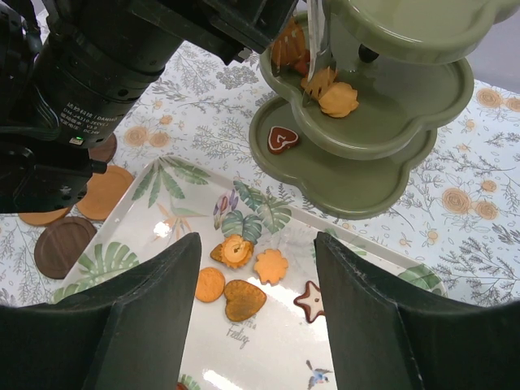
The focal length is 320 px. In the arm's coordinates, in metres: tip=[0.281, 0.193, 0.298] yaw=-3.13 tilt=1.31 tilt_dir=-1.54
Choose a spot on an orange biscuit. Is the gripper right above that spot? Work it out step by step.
Orange biscuit: pixel (212, 280)
Where the gripper would land: (272, 306)
Error right in the image ≈ -0.076 m
Error up in the image ≈ 0.031 m
Image right, in the arm's axes = (cos(yaw), sin(yaw)) = (cos(-3.13), sin(-3.13)) = (-1.000, -0.012)
Image up, in the arm's axes = (-sin(yaw), cos(yaw)) = (0.012, -1.000)
Move = error right × image right + error up × image up = -0.076 × (-1.000, -0.012) + 0.031 × (0.012, -1.000) = (0.076, -0.030) m
Goal = tip + move = (0.281, 0.193) + (0.076, -0.030) = (0.357, 0.163) m
Distance to move = √(0.076² + (-0.030)²) = 0.082 m
Lined up (within 0.02 m)? 0.082 ≥ 0.02, so no
